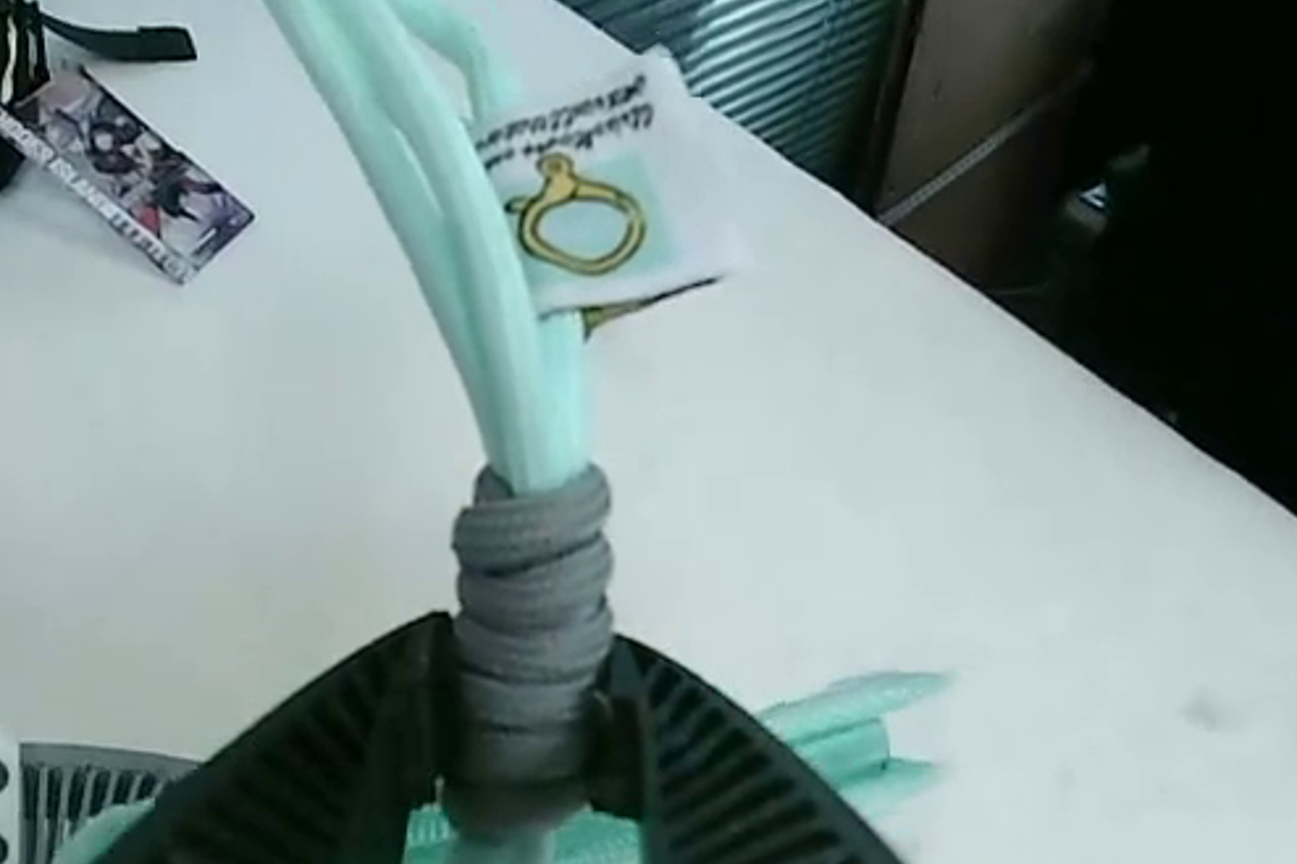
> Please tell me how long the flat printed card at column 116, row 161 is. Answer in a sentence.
Physically, the flat printed card at column 116, row 161 is about 9.1 centimeters in length.
